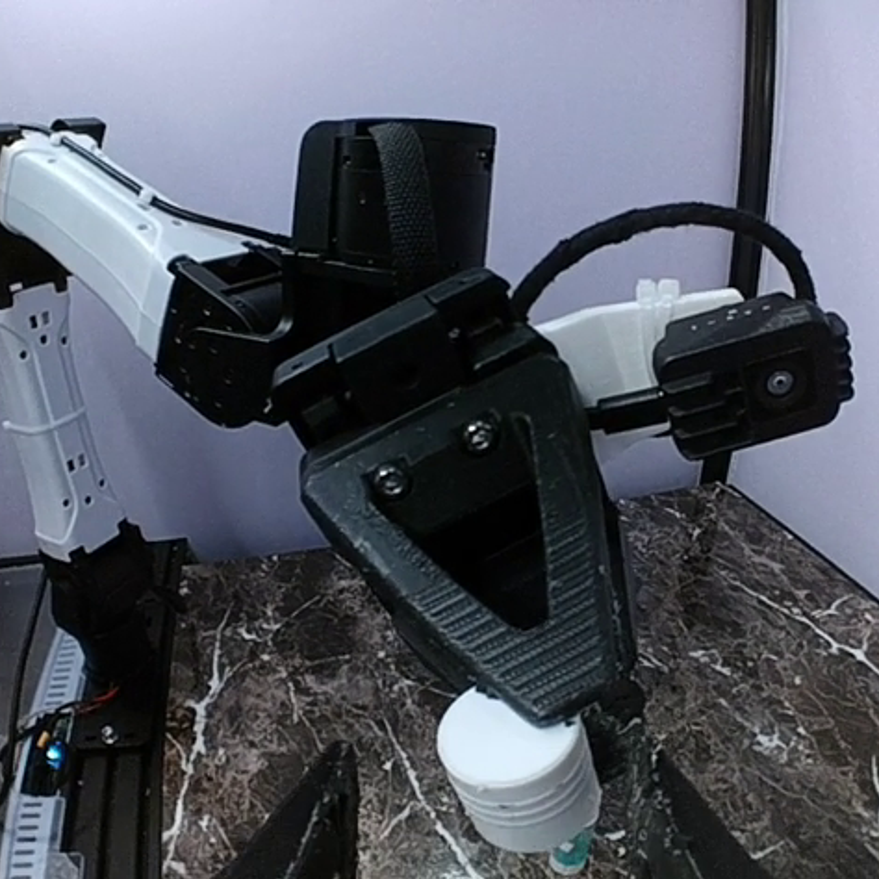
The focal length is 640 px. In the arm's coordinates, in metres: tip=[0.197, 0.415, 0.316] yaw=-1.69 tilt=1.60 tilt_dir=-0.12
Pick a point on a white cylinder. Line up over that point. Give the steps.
White cylinder: pixel (525, 779)
Where the gripper would land: (490, 768)
Gap right in the image ≈ 0.005 m
Gap up in the image ≈ -0.005 m
Image right, in the arm's axes = (cos(yaw), sin(yaw)) = (cos(-1.69), sin(-1.69)) = (-0.119, -0.993)
Image up, in the arm's axes = (-sin(yaw), cos(yaw)) = (0.993, -0.119)
Move = gap right · image right + gap up · image up = 0.005 · (-0.119, -0.993) + (-0.005) · (0.993, -0.119) = (-0.006, -0.004) m
Target = tip + move = (0.197, 0.415) + (-0.006, -0.004) = (0.191, 0.411) m
Length of the move = √((-0.006)² + (-0.004)²) = 0.007 m
Lined up to begin with (within 0.02 m)? 0.007 < 0.02, so yes
